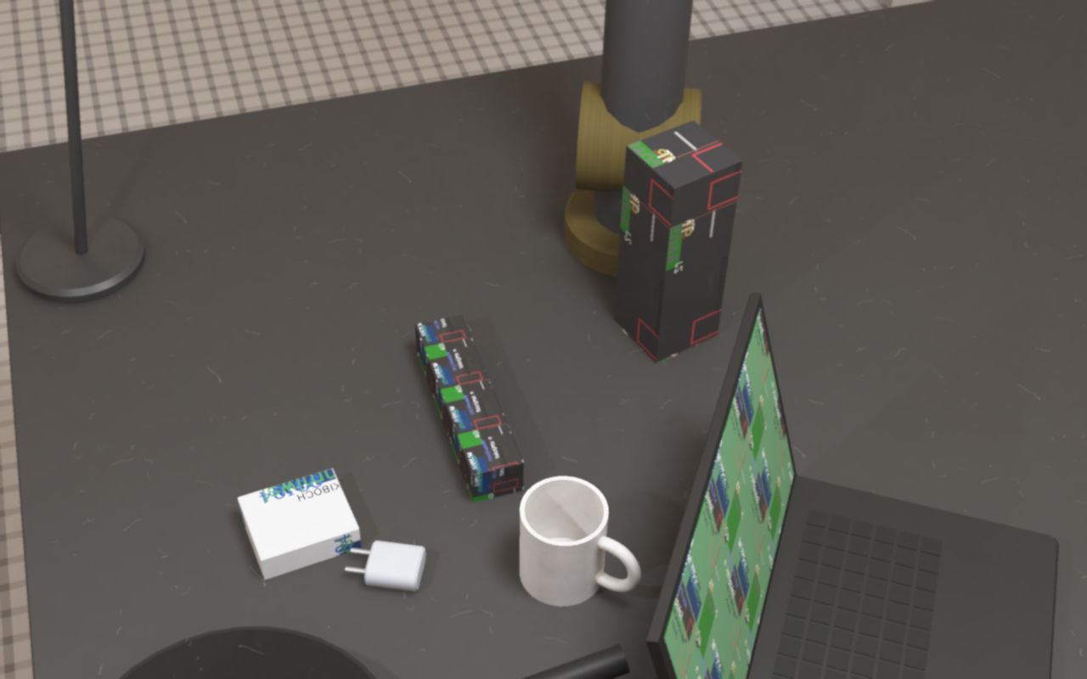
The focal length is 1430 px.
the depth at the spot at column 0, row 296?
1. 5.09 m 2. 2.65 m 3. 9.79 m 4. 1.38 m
2. 2.65 m
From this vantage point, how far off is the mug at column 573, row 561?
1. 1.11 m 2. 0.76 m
1. 1.11 m
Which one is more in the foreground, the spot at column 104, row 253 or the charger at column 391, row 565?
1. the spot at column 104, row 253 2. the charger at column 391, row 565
2. the charger at column 391, row 565
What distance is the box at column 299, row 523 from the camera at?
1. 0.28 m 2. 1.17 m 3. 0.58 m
2. 1.17 m
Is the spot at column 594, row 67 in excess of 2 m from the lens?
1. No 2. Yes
1. No
